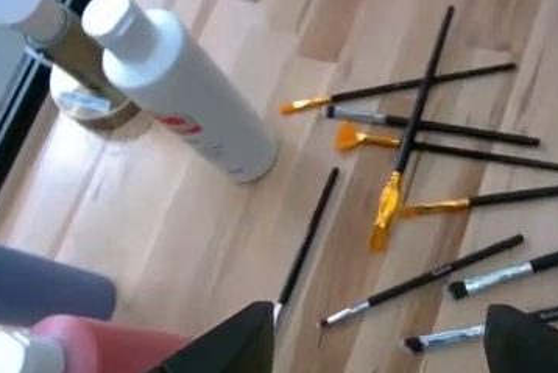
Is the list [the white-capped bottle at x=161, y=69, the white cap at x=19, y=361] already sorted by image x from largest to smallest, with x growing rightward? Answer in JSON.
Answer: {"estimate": "yes"}
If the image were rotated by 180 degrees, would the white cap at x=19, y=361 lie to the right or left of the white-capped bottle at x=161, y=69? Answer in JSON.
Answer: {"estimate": "right"}
